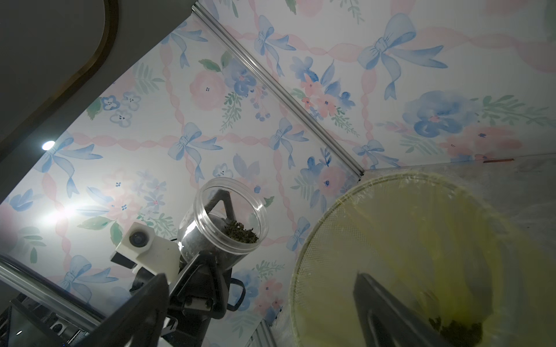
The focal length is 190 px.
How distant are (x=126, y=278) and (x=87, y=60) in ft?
5.937

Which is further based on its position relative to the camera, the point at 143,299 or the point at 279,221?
the point at 279,221

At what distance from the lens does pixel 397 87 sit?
0.514 metres

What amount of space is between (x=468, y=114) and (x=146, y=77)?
0.932 meters

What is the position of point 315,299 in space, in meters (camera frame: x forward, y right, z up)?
(0.313, 0.079, -0.189)

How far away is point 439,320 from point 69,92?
7.919ft

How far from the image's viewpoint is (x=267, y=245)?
79.4 centimetres

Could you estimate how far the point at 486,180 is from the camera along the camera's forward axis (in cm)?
45.4

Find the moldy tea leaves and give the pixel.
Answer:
(240,234)

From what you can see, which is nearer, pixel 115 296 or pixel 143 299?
pixel 143 299

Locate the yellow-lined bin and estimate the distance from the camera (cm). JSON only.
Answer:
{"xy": [316, 225], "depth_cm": 37.9}

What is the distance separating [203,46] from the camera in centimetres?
74.6

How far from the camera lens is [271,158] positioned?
0.818 metres

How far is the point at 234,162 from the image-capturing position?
763 millimetres

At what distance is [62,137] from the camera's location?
59.7cm

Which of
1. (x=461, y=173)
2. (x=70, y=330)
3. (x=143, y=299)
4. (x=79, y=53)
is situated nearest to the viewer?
(x=143, y=299)

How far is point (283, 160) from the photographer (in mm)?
835

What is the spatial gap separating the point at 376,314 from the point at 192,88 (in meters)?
0.800

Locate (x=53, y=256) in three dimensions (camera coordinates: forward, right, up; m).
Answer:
(0.603, -0.661, -0.239)
